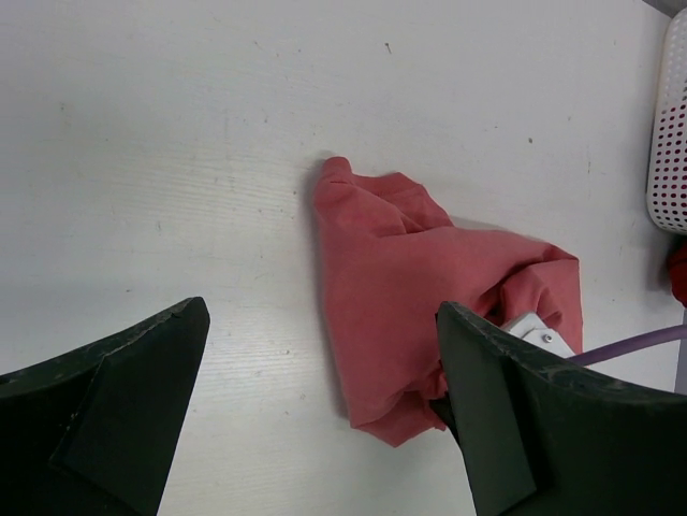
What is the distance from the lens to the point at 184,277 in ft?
1.07

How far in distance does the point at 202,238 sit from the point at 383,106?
0.20 meters

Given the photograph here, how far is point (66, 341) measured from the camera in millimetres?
295

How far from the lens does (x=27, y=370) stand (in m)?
0.09

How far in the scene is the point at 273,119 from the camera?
34.7 cm

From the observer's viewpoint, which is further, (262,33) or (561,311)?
(561,311)

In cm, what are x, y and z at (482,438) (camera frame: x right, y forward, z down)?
(3.7, 10.5, 4.4)

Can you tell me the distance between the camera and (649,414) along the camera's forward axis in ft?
0.16

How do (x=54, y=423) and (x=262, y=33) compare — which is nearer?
(x=54, y=423)

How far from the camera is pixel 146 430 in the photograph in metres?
0.10

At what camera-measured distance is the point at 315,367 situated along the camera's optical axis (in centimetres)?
38.2

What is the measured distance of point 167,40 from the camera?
1.008ft

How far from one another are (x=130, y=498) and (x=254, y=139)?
29.0cm

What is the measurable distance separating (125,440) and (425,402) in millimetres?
345

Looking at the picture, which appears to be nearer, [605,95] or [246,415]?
[246,415]

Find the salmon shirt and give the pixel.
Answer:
(397,289)

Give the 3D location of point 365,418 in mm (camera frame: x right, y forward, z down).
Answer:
(27, 381, 142)

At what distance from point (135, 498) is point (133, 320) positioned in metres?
0.24
